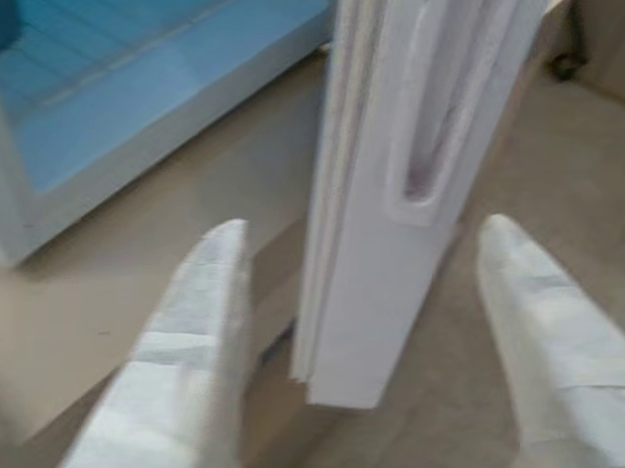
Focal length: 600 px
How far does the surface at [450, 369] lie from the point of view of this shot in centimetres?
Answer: Roughly 142.7cm.
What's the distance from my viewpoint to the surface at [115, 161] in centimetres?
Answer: It's 41.8cm away.
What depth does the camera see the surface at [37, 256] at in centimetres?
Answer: Roughly 41.1cm from the viewpoint.
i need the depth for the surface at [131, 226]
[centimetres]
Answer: 43.5cm, roughly.
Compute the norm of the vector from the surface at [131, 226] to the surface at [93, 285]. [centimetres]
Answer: Somewhere around 5.5cm.
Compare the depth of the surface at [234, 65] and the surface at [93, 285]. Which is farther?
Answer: It's the surface at [234, 65].
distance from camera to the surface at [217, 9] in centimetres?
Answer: Roughly 53.6cm from the viewpoint.
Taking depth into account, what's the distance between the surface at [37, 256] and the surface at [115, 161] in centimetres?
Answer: Around 8.5cm.
